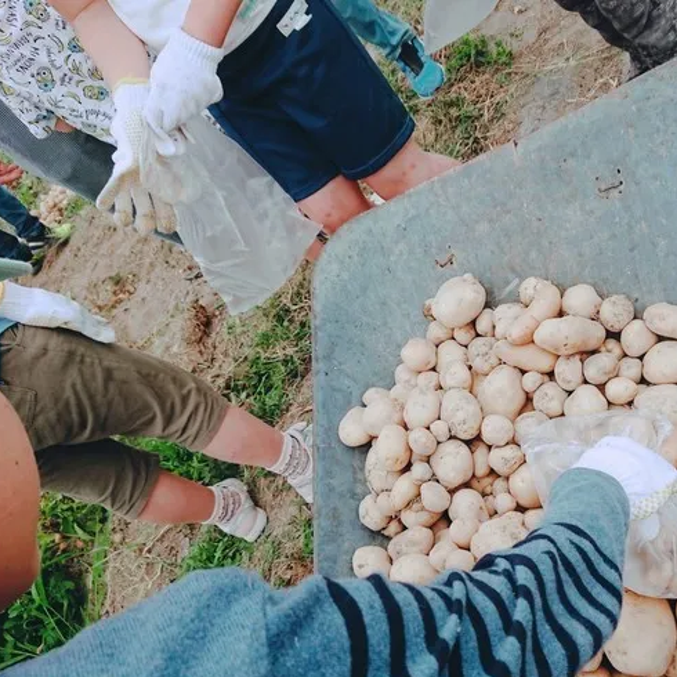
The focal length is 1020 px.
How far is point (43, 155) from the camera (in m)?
1.625
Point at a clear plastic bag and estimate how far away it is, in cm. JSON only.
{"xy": [650, 536], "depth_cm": 104.3}
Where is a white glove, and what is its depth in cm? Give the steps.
Location: (131, 167)
Edges: (125, 84), (140, 232)
Apparent size = sqrt((140 - 125)^2 + (232 - 84)^2) = 149 px
Actual size ≈ 18.4 cm
Depth = focal length * actual size / apparent size = 1020 * 18.4 / 149 = 126.0 cm
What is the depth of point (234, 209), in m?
1.504
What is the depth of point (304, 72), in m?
1.306
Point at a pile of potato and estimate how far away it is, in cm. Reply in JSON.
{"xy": [496, 495], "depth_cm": 123.8}
